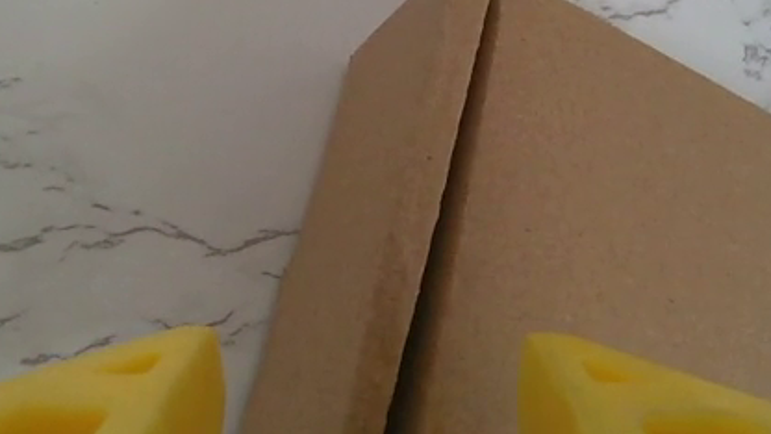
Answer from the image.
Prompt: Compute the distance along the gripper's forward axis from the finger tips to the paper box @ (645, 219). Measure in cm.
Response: 4 centimeters.

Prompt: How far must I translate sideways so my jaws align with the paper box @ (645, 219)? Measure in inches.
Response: Right 2 inches.

